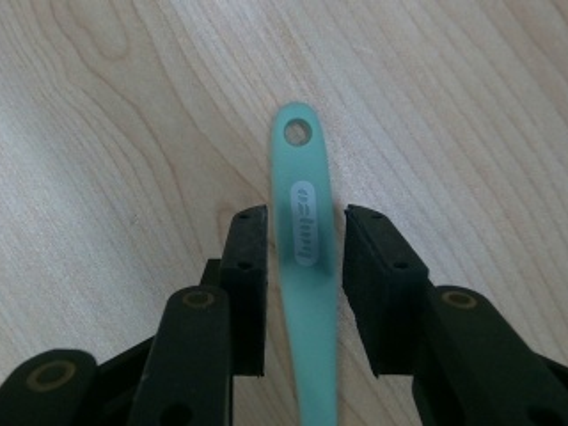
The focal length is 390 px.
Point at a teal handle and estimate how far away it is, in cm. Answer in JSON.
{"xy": [307, 267], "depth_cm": 9.8}
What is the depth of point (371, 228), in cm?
8.6
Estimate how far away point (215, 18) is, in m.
0.11
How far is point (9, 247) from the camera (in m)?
0.12
